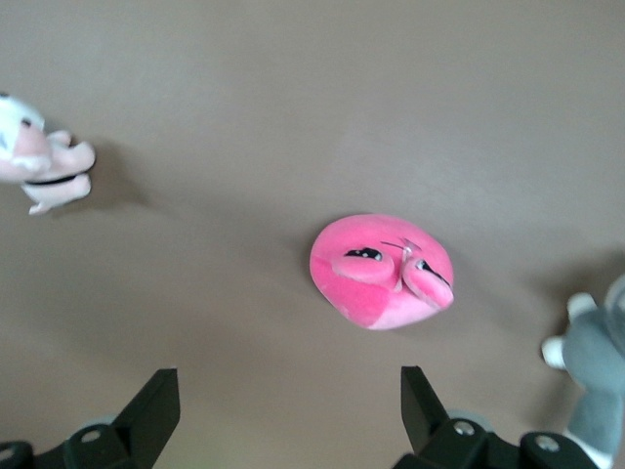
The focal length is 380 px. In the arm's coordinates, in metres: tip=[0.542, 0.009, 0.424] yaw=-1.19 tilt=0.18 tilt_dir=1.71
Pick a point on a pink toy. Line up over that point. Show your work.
Pink toy: pixel (378, 268)
Where the gripper would land: (341, 277)
Error right in the image: about 0.037 m
Error up in the image: about 0.012 m
Image right, in the arm's axes = (cos(yaw), sin(yaw)) = (cos(-1.19), sin(-1.19)) = (0.372, -0.928)
Image up, in the arm's axes = (-sin(yaw), cos(yaw)) = (0.928, 0.372)
Move = error right * image right + error up * image up = 0.037 * (0.372, -0.928) + 0.012 * (0.928, 0.372) = (0.025, -0.030) m
New position = tip + move = (0.542, 0.009) + (0.025, -0.030) = (0.567, -0.021) m
Distance to move = sqrt(0.025^2 + (-0.030)^2) = 0.039 m
Lined up before moving (within 0.02 m)? 0.039 >= 0.02, so no
